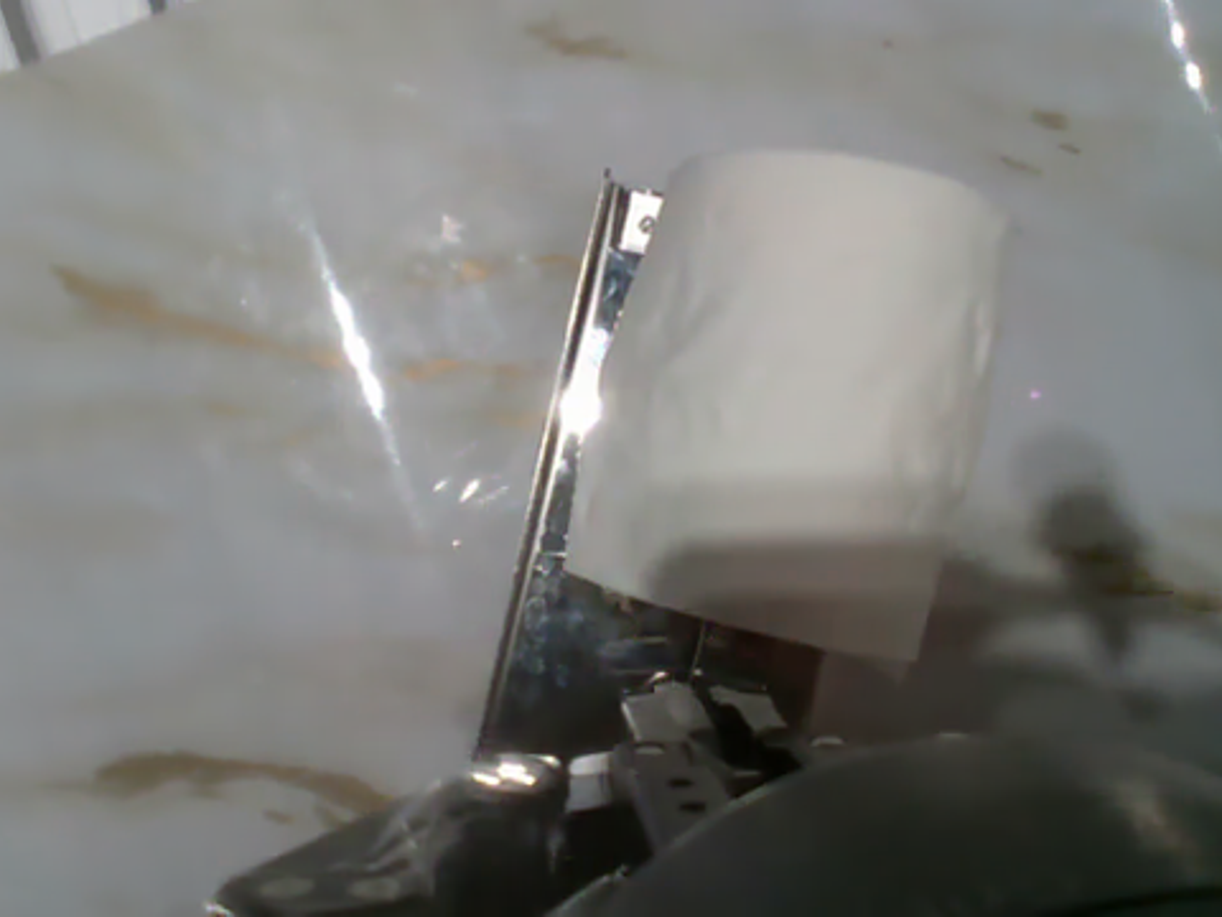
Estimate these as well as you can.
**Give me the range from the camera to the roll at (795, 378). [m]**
0.25

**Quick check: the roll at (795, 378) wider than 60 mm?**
Yes

